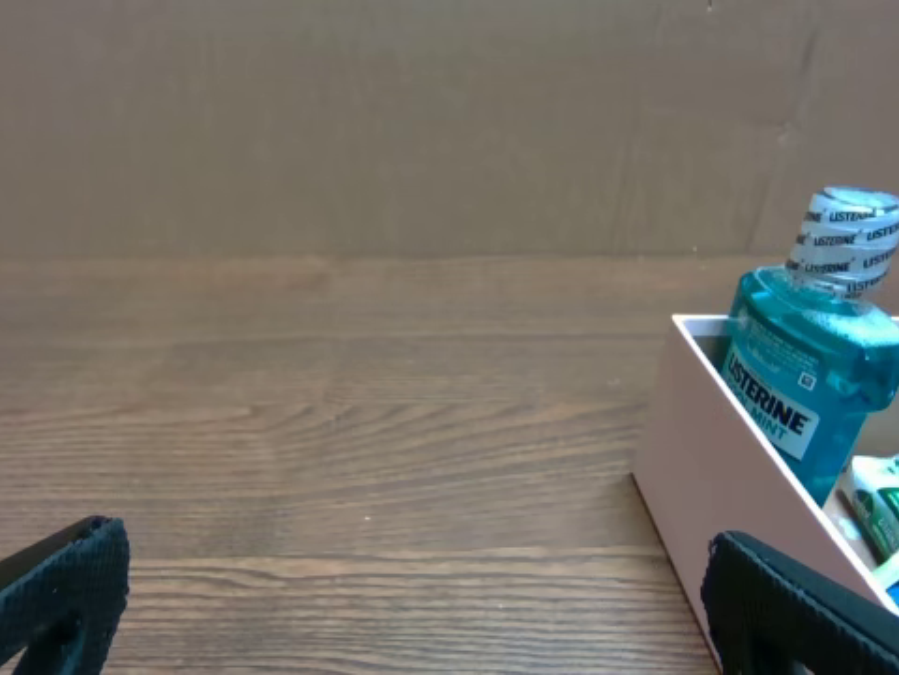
Input: Where does the bottle sit, left or right, with respect to the gripper?
1) left
2) right
Output: 2)
Input: How far must I push the gripper forward so the fingertips line up with the bottle?
1) 13.3cm
2) 25.9cm
Output: 1)
